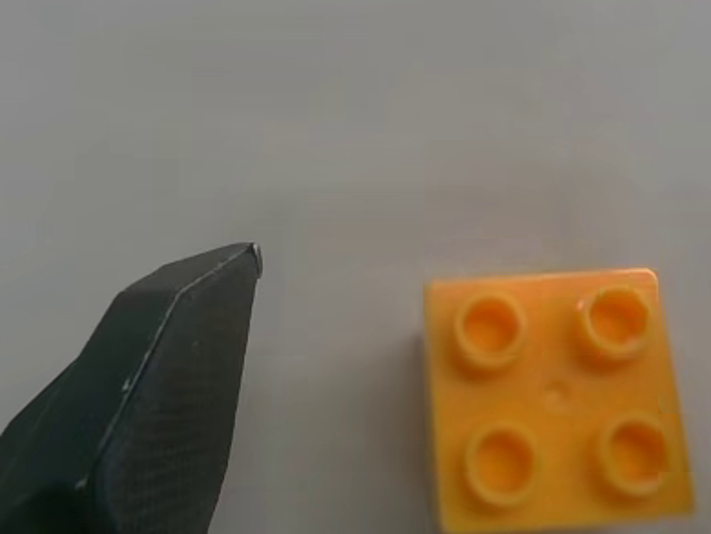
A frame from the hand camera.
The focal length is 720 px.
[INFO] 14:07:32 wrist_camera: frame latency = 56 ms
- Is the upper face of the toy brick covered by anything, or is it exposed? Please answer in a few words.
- Exposed, with nothing on top
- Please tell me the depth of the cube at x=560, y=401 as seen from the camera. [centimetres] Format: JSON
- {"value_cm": 9.0}
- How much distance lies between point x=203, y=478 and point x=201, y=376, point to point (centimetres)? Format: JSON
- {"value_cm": 1.1}
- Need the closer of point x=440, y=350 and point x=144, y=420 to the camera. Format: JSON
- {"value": "point x=144, y=420"}
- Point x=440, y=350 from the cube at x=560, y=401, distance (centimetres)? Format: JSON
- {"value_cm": 1.6}
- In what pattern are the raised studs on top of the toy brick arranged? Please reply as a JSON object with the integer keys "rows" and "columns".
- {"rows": 2, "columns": 2}
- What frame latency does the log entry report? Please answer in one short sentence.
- The reported frame latency is 56 ms.
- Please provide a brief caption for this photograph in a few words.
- Orange toy brick near a dark gripper finger
